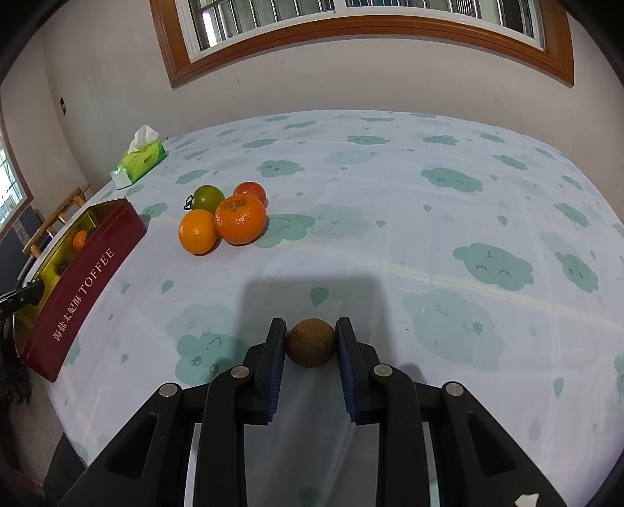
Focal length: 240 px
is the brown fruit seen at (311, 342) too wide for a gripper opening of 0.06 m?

no

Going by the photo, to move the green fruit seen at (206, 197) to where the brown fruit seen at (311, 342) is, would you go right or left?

right

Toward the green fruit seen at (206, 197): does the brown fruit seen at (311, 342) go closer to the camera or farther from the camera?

farther

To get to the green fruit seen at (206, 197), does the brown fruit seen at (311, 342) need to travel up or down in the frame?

up

